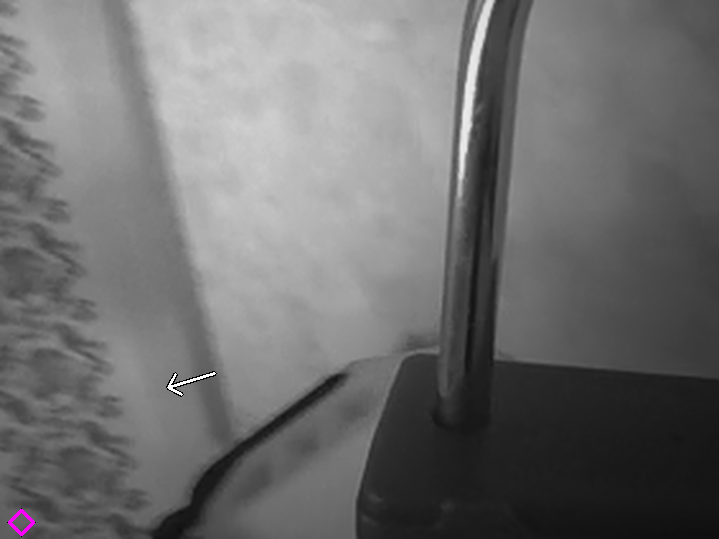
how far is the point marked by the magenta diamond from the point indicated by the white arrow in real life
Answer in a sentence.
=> The point indicated by the white arrow and the point marked by the magenta diamond sit about 11.0 cm from each other.
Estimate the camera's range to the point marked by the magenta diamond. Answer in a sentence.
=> The point marked by the magenta diamond sits 60.8 cm from the camera.
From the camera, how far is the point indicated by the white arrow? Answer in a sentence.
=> Judging by eye, the point indicated by the white arrow is 64.9 cm from the camera.
